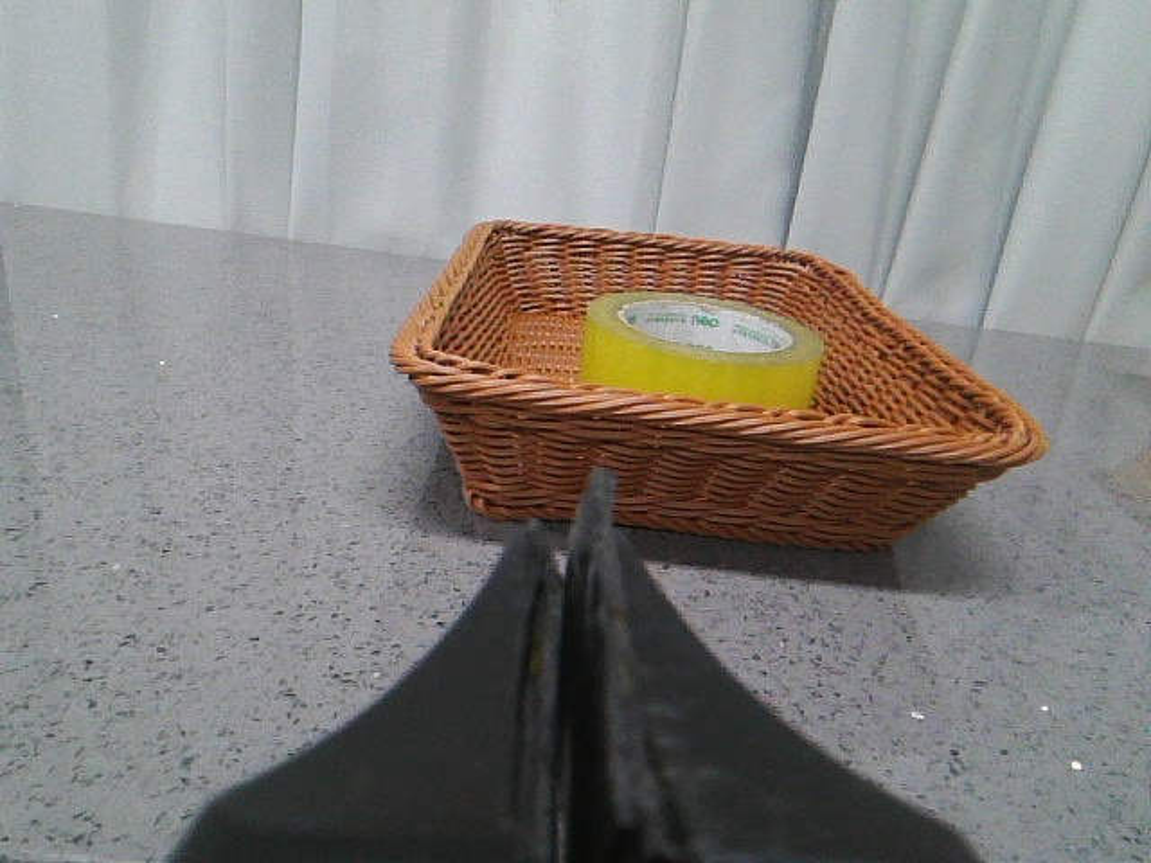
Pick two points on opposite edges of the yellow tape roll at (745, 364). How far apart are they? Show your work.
True size ~ 10.3 cm
Opposite edges: (585, 331), (818, 364)
Size in pixels = sqrt((818 - 585)**2 + (364 - 331)**2) = 235 px
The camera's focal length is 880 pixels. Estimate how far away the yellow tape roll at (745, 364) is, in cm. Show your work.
Distance = focal length * true size / size in pixels = 880 * 10.3 / 235 = 38.6 cm
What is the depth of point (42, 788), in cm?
20.2
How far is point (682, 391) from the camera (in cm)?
36.4
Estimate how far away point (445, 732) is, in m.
0.07
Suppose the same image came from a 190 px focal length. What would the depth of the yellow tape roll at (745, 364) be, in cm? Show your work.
Distance = focal length * true size / size in pixels = 190 * 10.3 / 235 = 8.3 cm
